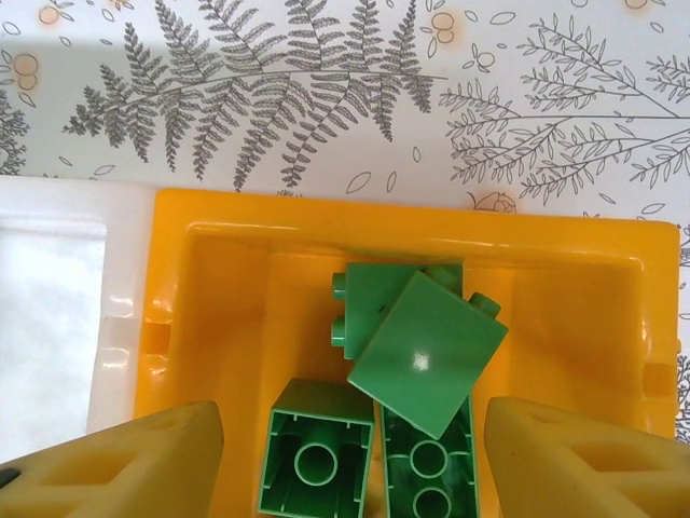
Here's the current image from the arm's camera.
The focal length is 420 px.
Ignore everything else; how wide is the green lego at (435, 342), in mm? 31 mm
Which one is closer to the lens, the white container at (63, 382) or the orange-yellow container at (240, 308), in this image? The orange-yellow container
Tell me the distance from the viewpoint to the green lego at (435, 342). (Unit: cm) 12.0 cm
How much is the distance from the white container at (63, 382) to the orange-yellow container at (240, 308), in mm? 103 mm
